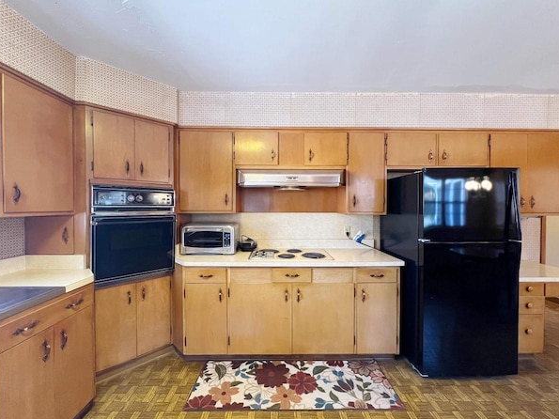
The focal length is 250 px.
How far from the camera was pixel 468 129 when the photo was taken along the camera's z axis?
8.78 feet

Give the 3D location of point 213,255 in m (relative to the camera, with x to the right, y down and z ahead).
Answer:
(-0.67, 0.47, 2.60)

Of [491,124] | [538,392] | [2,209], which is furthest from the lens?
[491,124]

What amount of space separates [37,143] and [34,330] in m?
1.22

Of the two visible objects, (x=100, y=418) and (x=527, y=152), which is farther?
(x=527, y=152)

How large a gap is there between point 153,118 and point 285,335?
2.42 metres

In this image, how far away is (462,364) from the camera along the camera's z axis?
2165 millimetres

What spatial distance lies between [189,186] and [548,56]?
10.8ft

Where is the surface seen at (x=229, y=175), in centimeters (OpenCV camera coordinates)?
(-53, -36, 268)

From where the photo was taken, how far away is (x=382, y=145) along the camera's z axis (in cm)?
269

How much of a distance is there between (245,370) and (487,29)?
321 cm

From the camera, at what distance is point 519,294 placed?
223 cm

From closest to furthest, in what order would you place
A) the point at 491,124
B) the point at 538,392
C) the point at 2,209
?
the point at 2,209 < the point at 538,392 < the point at 491,124

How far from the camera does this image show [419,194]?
2182mm

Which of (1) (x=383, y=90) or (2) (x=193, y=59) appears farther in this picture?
(1) (x=383, y=90)

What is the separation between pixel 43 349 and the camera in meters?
1.46

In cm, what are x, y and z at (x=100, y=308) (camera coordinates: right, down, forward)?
(-150, 83, 211)

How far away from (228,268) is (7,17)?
89.5 inches

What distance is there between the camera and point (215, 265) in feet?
7.76

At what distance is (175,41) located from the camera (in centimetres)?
186

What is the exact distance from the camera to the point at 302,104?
2667 millimetres

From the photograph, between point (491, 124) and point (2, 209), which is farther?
point (491, 124)

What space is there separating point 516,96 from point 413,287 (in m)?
2.32
